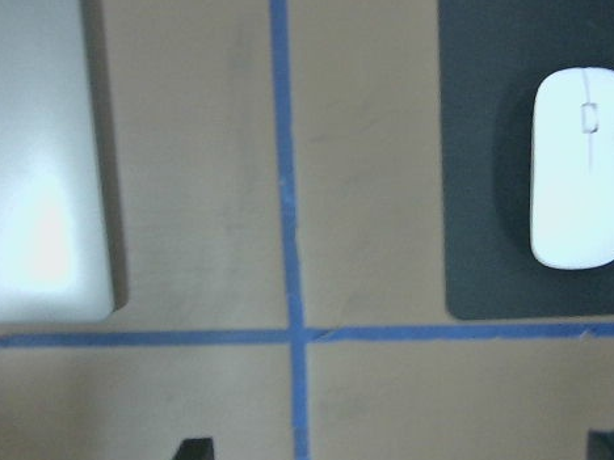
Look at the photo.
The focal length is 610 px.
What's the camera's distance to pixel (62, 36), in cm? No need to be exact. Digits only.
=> 34
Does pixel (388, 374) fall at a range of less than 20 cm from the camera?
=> Nope
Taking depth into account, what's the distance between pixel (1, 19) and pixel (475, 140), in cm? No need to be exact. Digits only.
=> 27
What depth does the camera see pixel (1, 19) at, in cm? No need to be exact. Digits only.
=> 34
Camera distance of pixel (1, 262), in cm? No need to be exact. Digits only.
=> 37
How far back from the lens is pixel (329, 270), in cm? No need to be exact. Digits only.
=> 37
